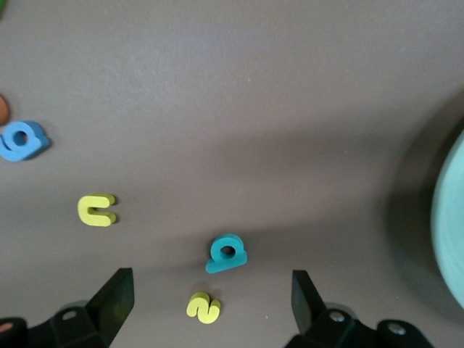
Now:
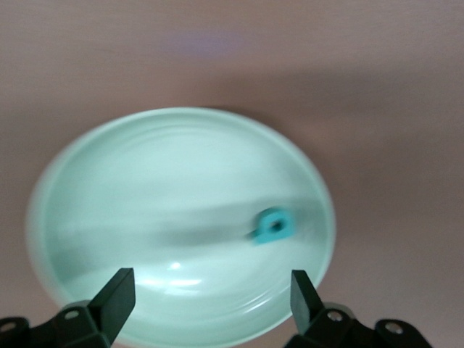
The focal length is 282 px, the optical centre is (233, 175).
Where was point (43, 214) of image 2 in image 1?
[449, 170]
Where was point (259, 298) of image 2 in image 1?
out of view
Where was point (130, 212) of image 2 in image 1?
out of view
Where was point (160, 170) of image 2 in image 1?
out of view
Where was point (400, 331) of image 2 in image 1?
on the gripper
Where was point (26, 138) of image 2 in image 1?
[400, 101]
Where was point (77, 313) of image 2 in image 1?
on the gripper
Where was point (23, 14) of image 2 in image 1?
out of view
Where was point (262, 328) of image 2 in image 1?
out of view
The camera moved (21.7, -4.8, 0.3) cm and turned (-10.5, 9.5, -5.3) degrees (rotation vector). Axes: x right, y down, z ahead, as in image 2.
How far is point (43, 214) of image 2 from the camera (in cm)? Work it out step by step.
Same point in image 1: (449, 170)
Lens distortion: small
Corrected for the turn = (449, 170) rotated by (10.5, -9.5, 5.3) degrees = (387, 137)
Shift in x = 387 - 43 = 344 px
Pixels from centre = 387 - 233 = 154 px
Depth = (focal length * move right - pixels from centre * move ahead) / shift = (282 * 21.7 - 154 * 0.3) / 344 = (6119.4 - 46.2) / 344 = 6073.2 / 344 = 17.7 cm
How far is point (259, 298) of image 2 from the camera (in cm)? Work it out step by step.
Same point in image 1: out of view, so can't triangulate
Depth by eye ~ 23.2 cm
